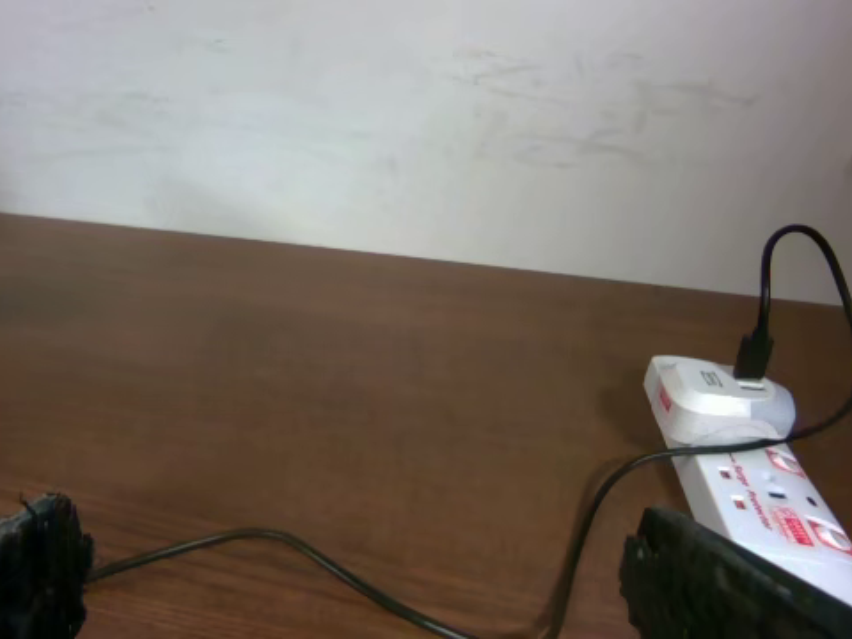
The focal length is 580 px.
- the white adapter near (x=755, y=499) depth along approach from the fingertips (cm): 16.3
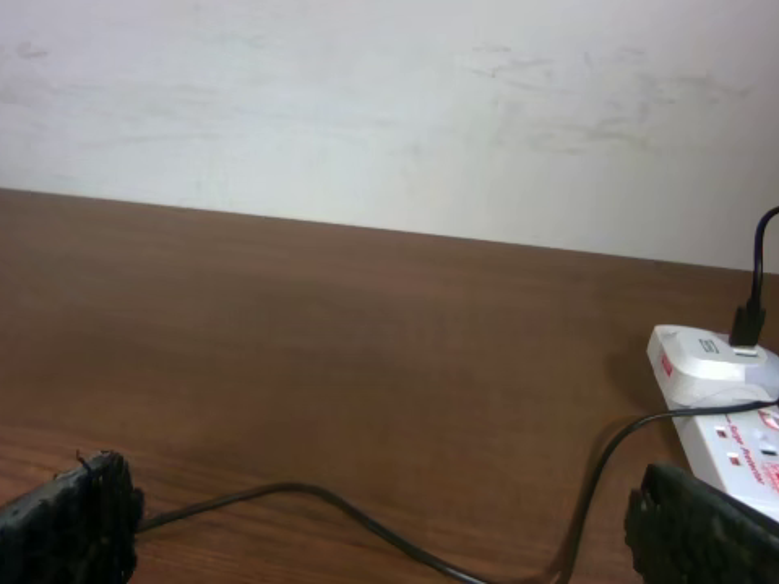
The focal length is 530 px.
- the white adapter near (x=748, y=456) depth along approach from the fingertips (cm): 16.3
